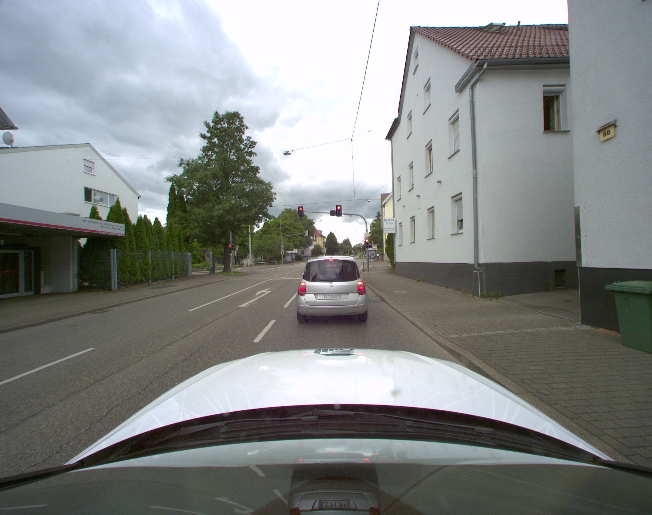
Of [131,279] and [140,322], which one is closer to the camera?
[140,322]

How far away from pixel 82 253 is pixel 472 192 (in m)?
18.6

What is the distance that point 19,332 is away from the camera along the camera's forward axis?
6.02m

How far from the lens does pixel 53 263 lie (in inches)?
490

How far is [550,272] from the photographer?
24.6 feet

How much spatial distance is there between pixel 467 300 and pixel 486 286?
35.5 inches

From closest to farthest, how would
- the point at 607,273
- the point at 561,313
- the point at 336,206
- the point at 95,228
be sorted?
the point at 607,273 → the point at 561,313 → the point at 95,228 → the point at 336,206

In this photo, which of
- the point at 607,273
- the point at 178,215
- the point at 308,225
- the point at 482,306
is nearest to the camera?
the point at 607,273

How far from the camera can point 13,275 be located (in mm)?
12315

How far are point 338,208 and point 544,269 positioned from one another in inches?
639

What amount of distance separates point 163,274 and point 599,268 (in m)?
20.2

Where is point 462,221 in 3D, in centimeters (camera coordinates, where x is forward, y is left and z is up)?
(855, -464, 120)

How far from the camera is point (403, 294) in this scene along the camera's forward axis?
28.6 ft

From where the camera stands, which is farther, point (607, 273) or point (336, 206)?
point (336, 206)

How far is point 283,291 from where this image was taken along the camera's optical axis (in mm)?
11112

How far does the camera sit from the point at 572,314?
16.6ft

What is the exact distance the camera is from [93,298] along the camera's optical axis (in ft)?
34.3

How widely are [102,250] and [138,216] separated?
279 centimetres

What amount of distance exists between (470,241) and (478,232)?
54cm

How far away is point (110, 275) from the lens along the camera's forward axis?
12776mm

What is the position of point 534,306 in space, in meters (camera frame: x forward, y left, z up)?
(5.99, -5.00, -1.23)

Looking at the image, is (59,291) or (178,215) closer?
(59,291)

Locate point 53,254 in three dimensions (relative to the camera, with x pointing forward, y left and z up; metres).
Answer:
(12.45, 14.15, 0.07)
